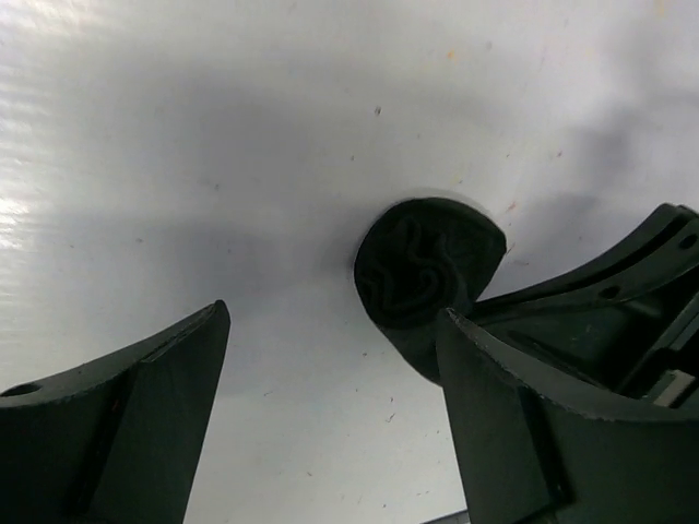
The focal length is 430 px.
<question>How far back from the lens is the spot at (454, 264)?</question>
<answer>220 millimeters</answer>
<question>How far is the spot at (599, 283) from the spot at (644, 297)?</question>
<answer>18 millimeters</answer>
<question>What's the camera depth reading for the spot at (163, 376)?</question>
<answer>101 millimeters</answer>
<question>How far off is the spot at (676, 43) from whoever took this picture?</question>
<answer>259 millimeters</answer>
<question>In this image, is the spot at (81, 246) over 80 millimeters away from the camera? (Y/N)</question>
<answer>Y</answer>
